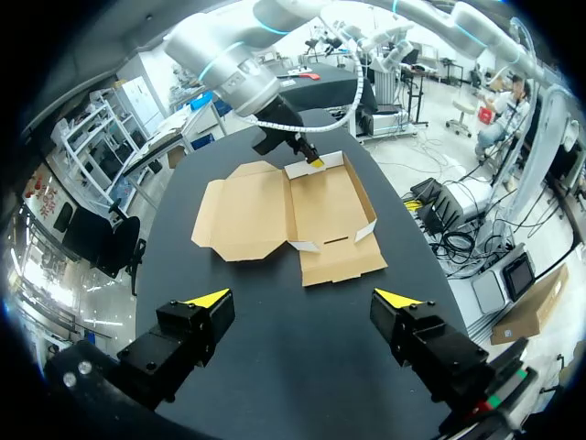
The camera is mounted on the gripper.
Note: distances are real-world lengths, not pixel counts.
Can you estimate how far pixel (220, 218) is from pixel (452, 137)?
Answer: 2.55 m.
depth from camera for pixel (385, 115)
Answer: 1.43 m.
For this image, determine the depth of pixel (365, 123).
Answer: 1.55 m.
